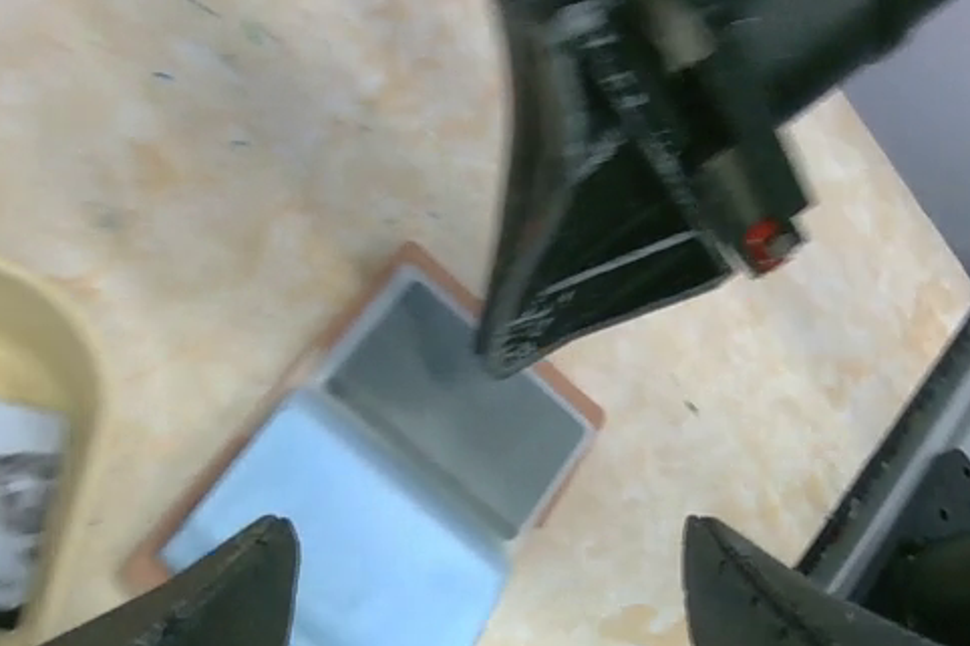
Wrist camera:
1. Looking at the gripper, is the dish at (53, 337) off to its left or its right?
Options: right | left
left
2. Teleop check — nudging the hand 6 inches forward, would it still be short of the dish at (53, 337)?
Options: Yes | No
No
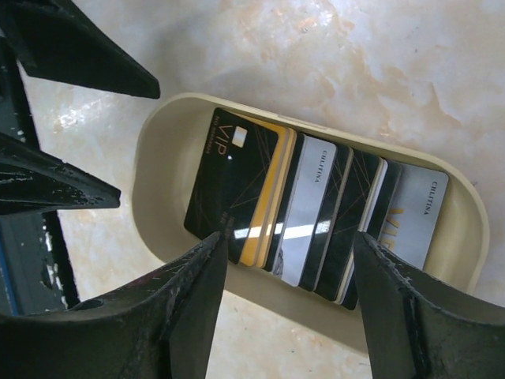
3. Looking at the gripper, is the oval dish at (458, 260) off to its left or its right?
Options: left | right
right
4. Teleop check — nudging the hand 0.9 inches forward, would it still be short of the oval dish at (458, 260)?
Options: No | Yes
No
